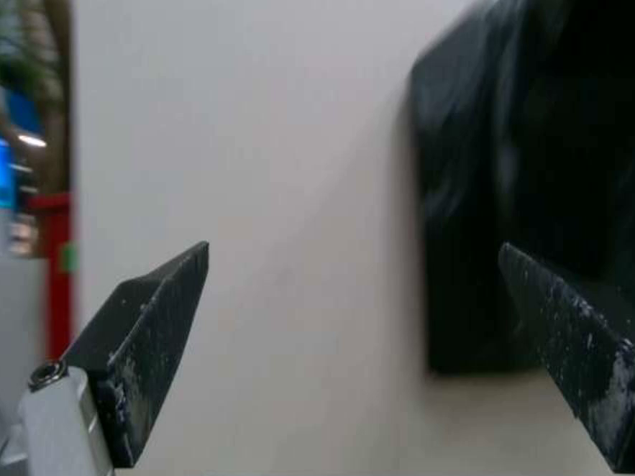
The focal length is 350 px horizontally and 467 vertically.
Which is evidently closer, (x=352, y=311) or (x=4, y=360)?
(x=352, y=311)

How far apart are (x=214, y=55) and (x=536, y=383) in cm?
51.8

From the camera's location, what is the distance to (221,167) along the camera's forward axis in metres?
0.45

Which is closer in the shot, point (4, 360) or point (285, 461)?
point (285, 461)

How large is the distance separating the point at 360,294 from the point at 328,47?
0.24 m

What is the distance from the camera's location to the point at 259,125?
0.45 m

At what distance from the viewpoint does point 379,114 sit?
0.44 m

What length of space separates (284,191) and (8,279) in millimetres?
545

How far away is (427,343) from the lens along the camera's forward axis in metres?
0.42

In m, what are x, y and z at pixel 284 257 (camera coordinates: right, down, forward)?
(-0.042, 0.019, 0.450)

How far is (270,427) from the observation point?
1.486ft

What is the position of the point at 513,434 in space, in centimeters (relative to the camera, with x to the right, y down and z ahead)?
(25.2, 19.0, 44.2)

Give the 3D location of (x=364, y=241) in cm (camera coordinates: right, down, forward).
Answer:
(5.9, 0.3, 44.5)

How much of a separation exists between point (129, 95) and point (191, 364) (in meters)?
0.28

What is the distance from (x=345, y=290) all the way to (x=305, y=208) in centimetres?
9.3

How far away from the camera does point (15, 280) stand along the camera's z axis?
61.9 centimetres

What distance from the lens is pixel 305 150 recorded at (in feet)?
1.47

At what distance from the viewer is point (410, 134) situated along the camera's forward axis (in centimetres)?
43.8

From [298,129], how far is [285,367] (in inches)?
9.00

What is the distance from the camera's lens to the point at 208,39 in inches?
17.74

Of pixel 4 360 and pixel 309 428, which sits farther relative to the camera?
pixel 4 360
